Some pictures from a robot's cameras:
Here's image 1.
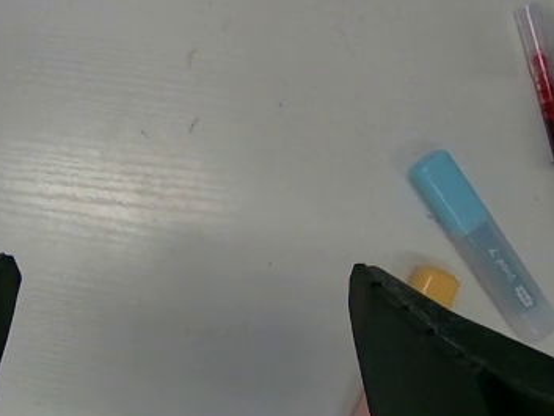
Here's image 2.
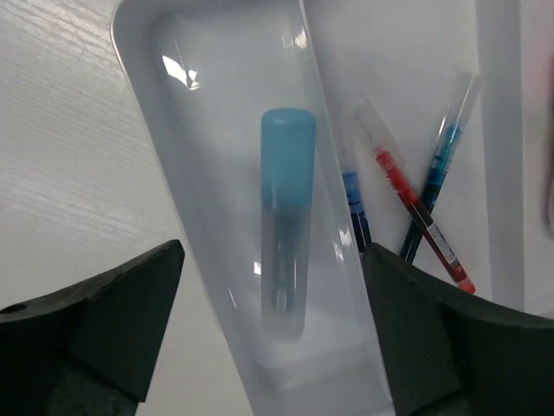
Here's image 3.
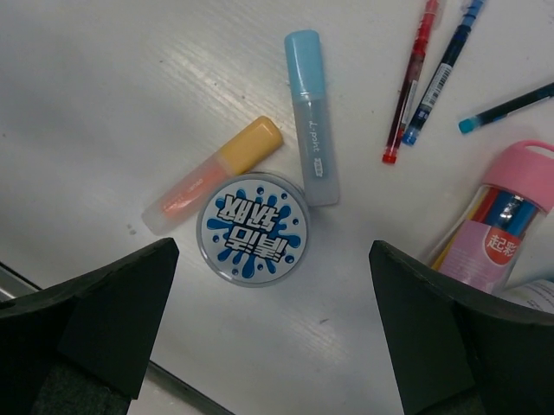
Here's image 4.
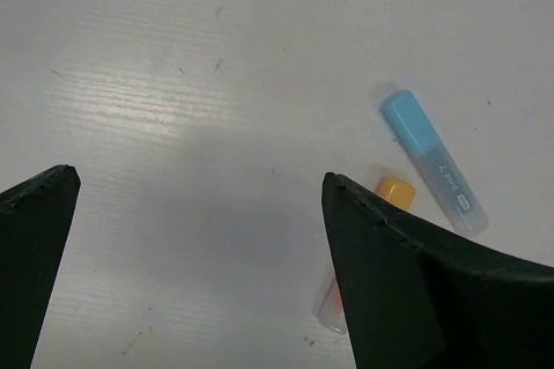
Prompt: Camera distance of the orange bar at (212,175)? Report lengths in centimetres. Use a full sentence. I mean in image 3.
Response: The distance between the lens and the orange bar at (212,175) is 23.8 cm.

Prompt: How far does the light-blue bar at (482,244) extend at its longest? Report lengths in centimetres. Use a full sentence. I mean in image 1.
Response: Physically, the light-blue bar at (482,244) is about 12.1 cm in length.

